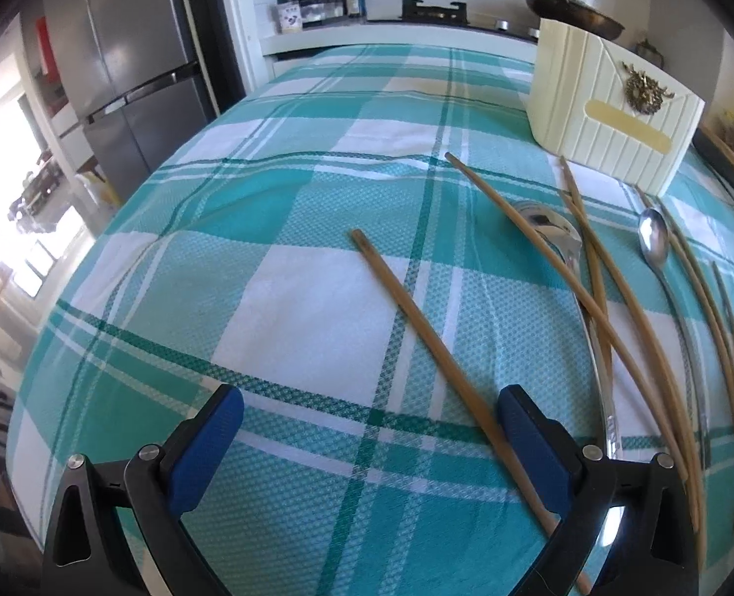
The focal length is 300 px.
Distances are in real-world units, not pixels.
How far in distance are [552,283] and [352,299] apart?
0.10m

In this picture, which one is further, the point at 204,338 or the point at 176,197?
the point at 176,197

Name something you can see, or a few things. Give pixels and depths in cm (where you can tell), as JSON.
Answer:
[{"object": "grey refrigerator", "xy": [126, 74]}, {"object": "single chopstick", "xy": [450, 360], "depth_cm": 11.9}, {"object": "large spoon", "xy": [553, 232], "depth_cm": 14.8}, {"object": "smaller spoon", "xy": [653, 241]}]

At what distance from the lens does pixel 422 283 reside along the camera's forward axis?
5.59 inches

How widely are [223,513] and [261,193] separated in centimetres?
18.9

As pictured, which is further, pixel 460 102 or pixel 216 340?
pixel 460 102

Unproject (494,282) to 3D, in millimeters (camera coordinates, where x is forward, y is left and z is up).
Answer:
(140, -63, 8)

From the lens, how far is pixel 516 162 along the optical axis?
202 mm

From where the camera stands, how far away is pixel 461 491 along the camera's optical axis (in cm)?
9.0

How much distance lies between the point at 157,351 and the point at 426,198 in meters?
0.18

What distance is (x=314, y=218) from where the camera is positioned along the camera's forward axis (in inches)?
6.79

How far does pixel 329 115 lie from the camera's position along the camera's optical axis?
0.26m

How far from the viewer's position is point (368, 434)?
0.10 meters

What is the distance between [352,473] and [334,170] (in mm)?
185

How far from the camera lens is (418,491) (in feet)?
0.30

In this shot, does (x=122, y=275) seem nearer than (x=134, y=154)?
Yes

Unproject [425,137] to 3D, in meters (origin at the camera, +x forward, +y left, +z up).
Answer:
(0.223, -0.048, 0.133)

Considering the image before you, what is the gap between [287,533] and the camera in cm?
8.4
